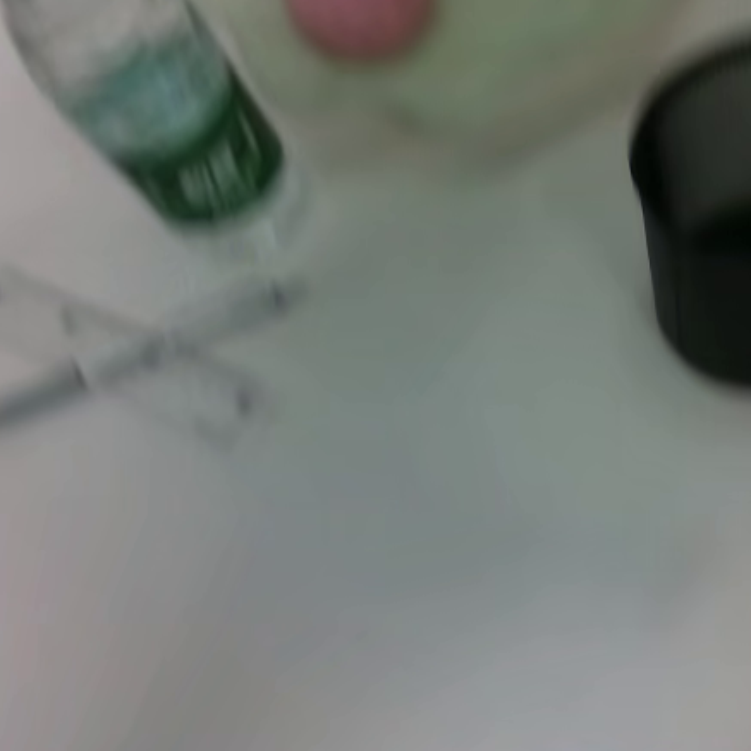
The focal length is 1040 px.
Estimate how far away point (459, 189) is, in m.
0.437
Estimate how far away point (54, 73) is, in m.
0.338
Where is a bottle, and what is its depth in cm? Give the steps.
Location: (110, 40)
Edges: (90, 140), (218, 44)
Size in the image = √((218 - 90)² + (140 - 44)²) = 160 px
Actual size ≈ 5.5 cm
Distance from the camera = focal length · actual size / size in the image = 1040 · 5.5 / 160 = 35.8 cm
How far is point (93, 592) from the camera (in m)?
0.390
